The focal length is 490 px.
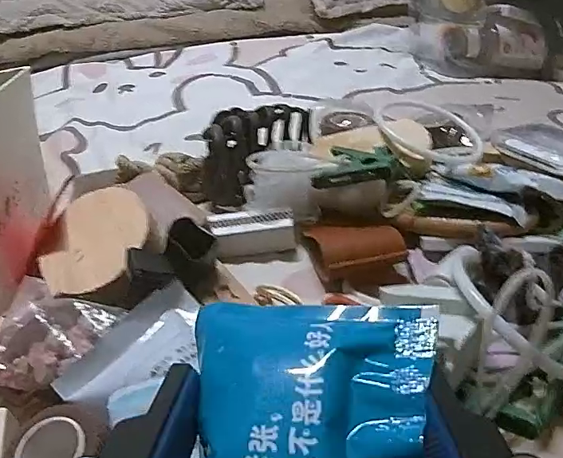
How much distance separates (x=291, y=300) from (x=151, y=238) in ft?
0.250

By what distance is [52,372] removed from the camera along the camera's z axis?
171 mm

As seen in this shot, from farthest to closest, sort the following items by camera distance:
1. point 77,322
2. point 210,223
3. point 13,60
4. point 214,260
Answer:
point 13,60 → point 210,223 → point 214,260 → point 77,322

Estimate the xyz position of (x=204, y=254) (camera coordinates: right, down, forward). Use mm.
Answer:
(-36, 12, 229)

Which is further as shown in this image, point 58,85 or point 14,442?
point 58,85

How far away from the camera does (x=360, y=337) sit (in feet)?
0.363

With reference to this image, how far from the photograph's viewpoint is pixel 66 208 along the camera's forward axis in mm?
260

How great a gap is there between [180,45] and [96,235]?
70.6cm

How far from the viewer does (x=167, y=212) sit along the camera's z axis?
0.266 meters

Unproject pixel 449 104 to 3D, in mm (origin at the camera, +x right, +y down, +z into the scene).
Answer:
(186, -140, 513)

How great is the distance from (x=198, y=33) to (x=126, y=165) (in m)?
0.629

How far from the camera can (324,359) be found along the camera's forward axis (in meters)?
0.106

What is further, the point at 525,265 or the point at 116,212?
the point at 116,212

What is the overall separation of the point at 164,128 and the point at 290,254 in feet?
0.883

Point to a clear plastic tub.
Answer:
(529,6)

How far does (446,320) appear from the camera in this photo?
17.4 centimetres

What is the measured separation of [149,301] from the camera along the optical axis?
7.51 inches

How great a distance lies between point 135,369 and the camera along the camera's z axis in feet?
0.555

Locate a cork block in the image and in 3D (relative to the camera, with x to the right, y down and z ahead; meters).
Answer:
(94, 246), at (-0.095, 0.008, 0.237)
